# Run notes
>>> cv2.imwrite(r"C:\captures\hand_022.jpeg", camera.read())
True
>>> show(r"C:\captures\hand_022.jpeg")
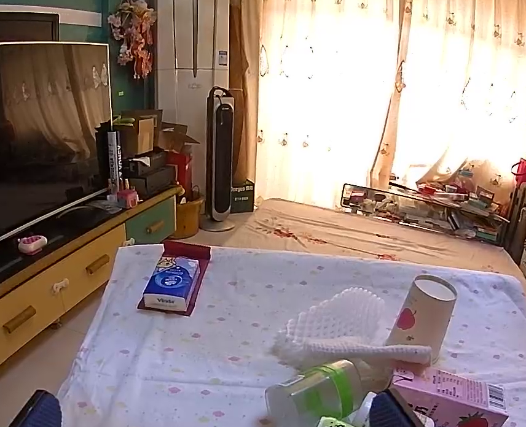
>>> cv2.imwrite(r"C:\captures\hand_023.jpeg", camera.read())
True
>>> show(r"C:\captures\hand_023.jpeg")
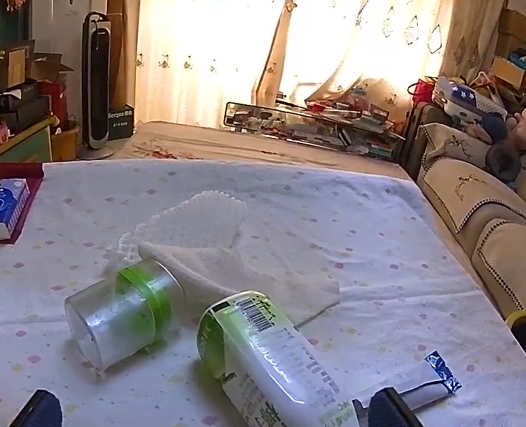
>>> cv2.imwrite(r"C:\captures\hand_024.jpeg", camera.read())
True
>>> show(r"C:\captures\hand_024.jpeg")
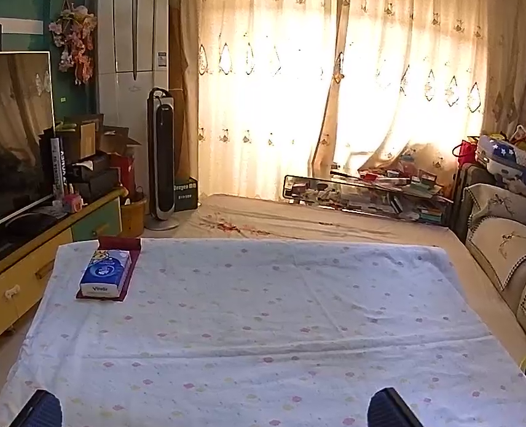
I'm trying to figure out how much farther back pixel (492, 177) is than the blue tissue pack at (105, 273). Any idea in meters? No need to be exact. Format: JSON {"answer_m": 1.7}
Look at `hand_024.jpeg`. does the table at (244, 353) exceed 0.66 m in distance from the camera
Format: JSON {"answer": false}
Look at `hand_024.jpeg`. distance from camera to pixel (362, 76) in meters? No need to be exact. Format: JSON {"answer_m": 2.7}
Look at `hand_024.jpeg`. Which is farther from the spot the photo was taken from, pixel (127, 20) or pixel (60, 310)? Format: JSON {"answer": "pixel (127, 20)"}
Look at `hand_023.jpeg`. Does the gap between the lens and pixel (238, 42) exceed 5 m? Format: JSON {"answer": false}
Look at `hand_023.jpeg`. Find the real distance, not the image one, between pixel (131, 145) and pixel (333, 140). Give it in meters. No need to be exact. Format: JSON {"answer_m": 1.3}
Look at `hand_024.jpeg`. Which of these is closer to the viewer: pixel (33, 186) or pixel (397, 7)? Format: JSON {"answer": "pixel (33, 186)"}
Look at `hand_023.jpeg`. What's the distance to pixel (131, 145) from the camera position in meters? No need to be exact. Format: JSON {"answer_m": 2.0}
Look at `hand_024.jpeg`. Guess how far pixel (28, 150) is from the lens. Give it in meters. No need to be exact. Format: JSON {"answer_m": 1.7}
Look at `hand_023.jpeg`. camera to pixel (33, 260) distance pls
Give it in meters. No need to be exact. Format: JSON {"answer_m": 0.3}
